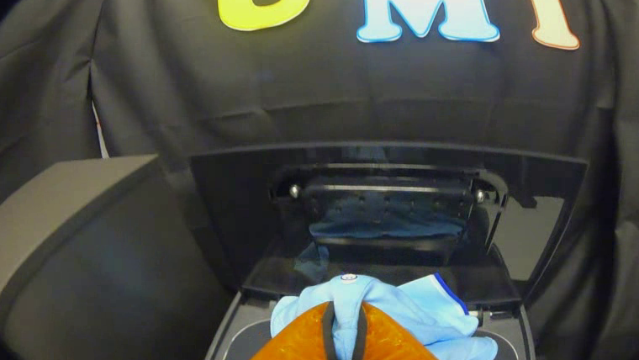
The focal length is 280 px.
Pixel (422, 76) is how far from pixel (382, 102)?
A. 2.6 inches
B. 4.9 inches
B
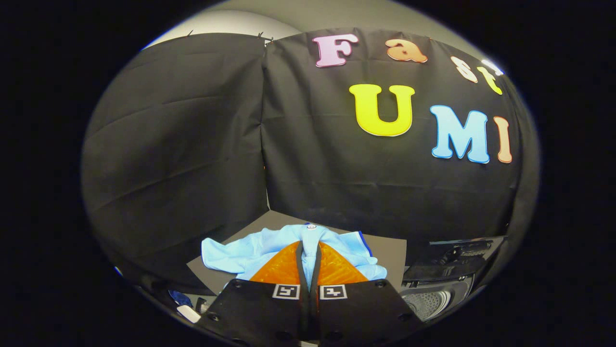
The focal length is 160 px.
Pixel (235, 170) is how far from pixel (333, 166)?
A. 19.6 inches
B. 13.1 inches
A
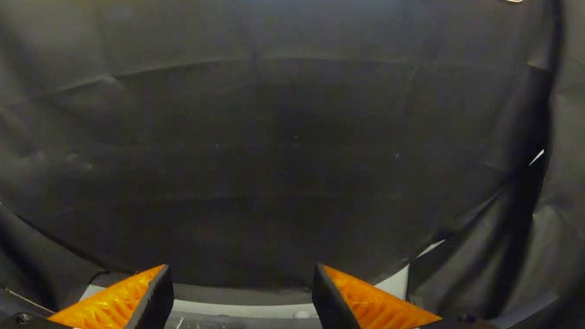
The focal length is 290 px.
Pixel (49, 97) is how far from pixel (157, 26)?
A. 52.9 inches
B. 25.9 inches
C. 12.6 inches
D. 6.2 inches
C
